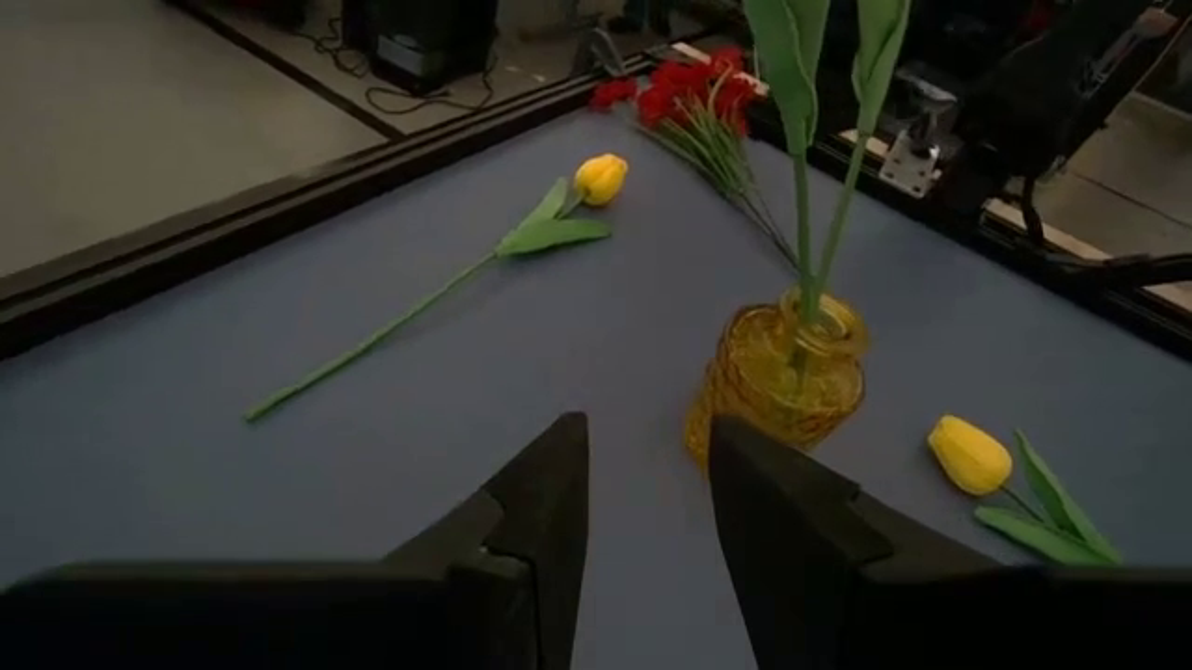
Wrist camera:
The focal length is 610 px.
Is the breadth of the yellow tulip at column 975, row 456 smaller than 2 cm? Write 1 for yes and 0 for no. Answer: 0
whats closer to the camera the vase or the long leaf at column 1040, row 538
Reply in plain English. Answer: Comparing the vase and the long leaf at column 1040, row 538, the smaller distance from the camera belongs to the vase.
